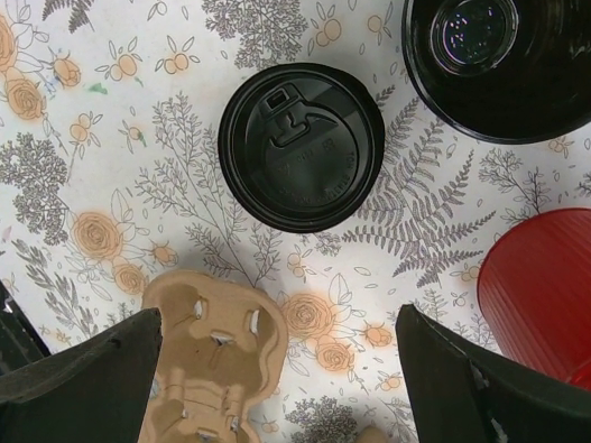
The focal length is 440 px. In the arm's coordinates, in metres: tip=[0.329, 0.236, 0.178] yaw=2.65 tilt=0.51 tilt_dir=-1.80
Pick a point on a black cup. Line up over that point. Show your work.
Black cup: at (518, 65)
Spot straight below the gripper: (311, 218)
Error right in the picture ≈ 0.106 m
Error up in the picture ≈ 0.083 m
Picture right, in the arm's axes = (cos(yaw), sin(yaw)) = (cos(2.65), sin(2.65)) = (-0.882, 0.472)
Picture up, in the arm's axes = (-sin(yaw), cos(yaw)) = (-0.472, -0.882)
Move = error right × picture right + error up × picture up = 0.106 × (-0.882, 0.472) + 0.083 × (-0.472, -0.882) = (-0.133, -0.023) m
Goal = tip + move = (0.329, 0.236) + (-0.133, -0.023) = (0.196, 0.213) m
Length of the move = √((-0.133)² + (-0.023)²) = 0.135 m
Lined up before the move (within 0.02 m)? 0.135 ≥ 0.02, so no
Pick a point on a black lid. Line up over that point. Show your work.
Black lid: at (301, 136)
Spot straight below the gripper: (311, 218)
Error right in the picture ≈ -0.008 m
Error up in the picture ≈ 0.046 m
Picture right, in the arm's axes = (cos(yaw), sin(yaw)) = (cos(2.65), sin(2.65)) = (-0.882, 0.472)
Picture up, in the arm's axes = (-sin(yaw), cos(yaw)) = (-0.472, -0.882)
Move = error right × picture right + error up × picture up = -0.008 × (-0.882, 0.472) + 0.046 × (-0.472, -0.882) = (-0.015, -0.044) m
Goal = tip + move = (0.329, 0.236) + (-0.015, -0.044) = (0.314, 0.192) m
Length of the move = √((-0.015)² + (-0.044)²) = 0.046 m
Lined up before the move (within 0.02 m)? 0.046 ≥ 0.02, so no
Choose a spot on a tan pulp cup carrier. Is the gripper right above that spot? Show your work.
Tan pulp cup carrier: at (223, 349)
Spot straight below the gripper: (311, 218)
Error right in the picture ≈ -0.072 m
Error up in the picture ≈ -0.122 m
Picture right, in the arm's axes = (cos(yaw), sin(yaw)) = (cos(2.65), sin(2.65)) = (-0.882, 0.472)
Picture up, in the arm's axes = (-sin(yaw), cos(yaw)) = (-0.472, -0.882)
Move = error right × picture right + error up × picture up = -0.072 × (-0.882, 0.472) + (-0.122) × (-0.472, -0.882) = (0.121, 0.074) m
Goal = tip + move = (0.329, 0.236) + (0.121, 0.074) = (0.450, 0.310) m
Length of the move = √(0.121² + 0.074²) = 0.142 m
Lined up (within 0.02 m)? 0.142 ≥ 0.02, so no
